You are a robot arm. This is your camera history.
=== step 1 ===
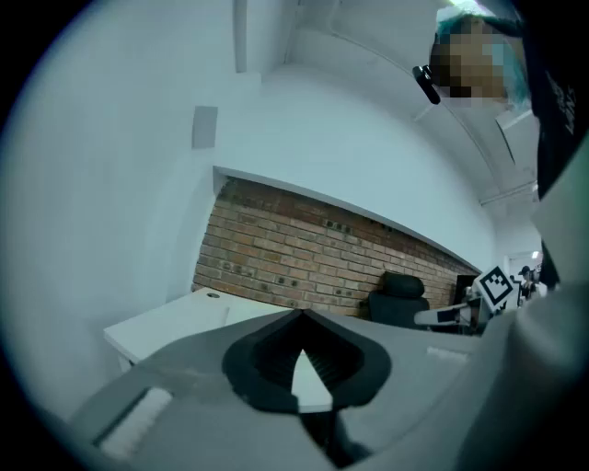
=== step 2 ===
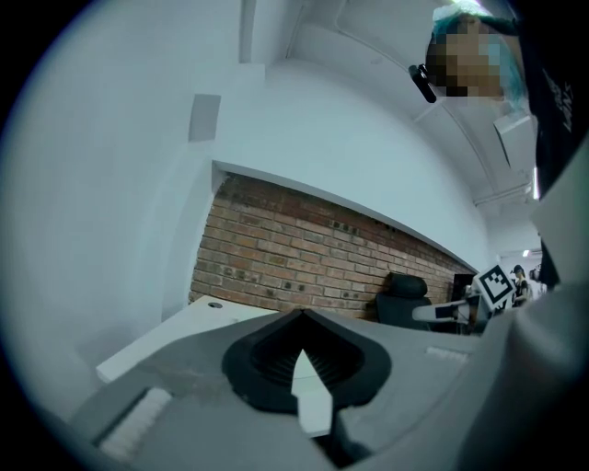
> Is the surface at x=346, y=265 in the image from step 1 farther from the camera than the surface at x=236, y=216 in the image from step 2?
Yes
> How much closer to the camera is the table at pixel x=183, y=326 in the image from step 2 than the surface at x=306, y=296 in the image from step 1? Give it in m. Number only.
0.465
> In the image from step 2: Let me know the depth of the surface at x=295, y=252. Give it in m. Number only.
0.751
